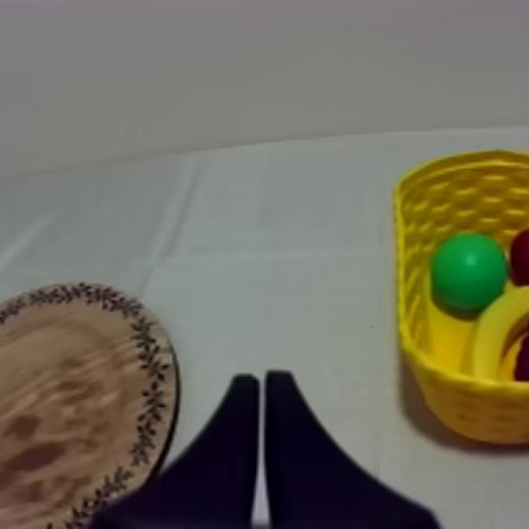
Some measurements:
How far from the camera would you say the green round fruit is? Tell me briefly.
In this image, the depth of the green round fruit is roughly 0.400 m.
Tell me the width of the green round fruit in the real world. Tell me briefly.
The estimated width of the green round fruit is 0.069 m.
